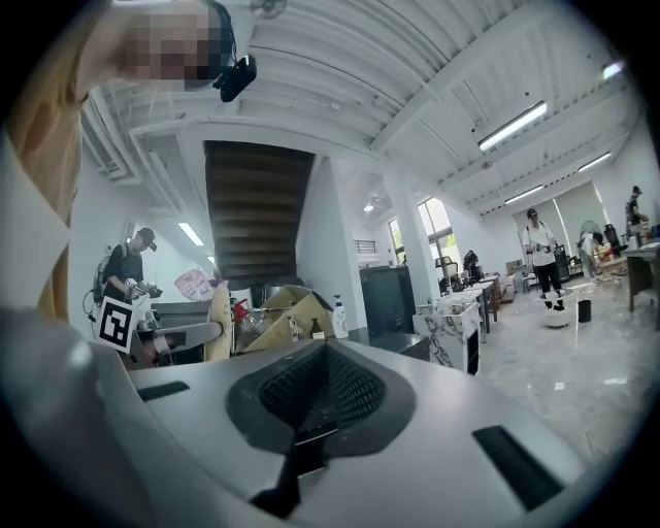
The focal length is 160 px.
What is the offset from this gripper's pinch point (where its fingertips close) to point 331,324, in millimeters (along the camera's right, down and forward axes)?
(18, 341, 829)

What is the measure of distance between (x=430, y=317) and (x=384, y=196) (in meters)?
6.63

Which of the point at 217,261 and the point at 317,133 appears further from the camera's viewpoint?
the point at 217,261

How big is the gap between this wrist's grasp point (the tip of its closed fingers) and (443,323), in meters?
1.37

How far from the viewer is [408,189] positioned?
1845 mm

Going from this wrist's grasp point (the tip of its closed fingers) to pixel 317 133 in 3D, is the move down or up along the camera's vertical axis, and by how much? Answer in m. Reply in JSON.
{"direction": "up", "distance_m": 1.404}

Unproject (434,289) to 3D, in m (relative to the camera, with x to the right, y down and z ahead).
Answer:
(1.188, 0.317, 1.561)

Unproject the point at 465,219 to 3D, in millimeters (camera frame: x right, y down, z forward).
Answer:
(5290, -1644, 4838)

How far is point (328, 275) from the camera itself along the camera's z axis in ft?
5.85

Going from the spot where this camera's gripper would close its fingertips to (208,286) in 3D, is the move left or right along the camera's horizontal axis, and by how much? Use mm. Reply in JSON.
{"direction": "left", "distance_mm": 706}

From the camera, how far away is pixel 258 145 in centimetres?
155.2

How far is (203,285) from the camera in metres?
0.76

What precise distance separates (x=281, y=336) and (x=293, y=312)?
0.504ft

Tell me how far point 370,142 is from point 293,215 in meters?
1.52

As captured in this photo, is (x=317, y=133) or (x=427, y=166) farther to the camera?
(x=427, y=166)

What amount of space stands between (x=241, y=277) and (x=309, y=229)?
1530 mm

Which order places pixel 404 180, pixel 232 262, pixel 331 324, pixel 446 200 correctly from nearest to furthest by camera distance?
pixel 331 324 < pixel 404 180 < pixel 232 262 < pixel 446 200

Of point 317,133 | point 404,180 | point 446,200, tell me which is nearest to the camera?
point 317,133

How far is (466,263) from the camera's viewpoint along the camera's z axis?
4.33 metres

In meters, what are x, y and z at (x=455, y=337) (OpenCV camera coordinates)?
(0.955, 0.582, 0.928)

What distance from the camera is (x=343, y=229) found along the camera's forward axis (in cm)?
147.3

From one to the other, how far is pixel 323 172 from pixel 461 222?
20.301ft

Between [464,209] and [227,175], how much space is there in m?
5.33

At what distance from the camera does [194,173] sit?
4.727ft

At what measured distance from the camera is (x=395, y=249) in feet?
25.01

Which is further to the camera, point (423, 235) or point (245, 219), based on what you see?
point (245, 219)

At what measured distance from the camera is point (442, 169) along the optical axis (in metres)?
2.29
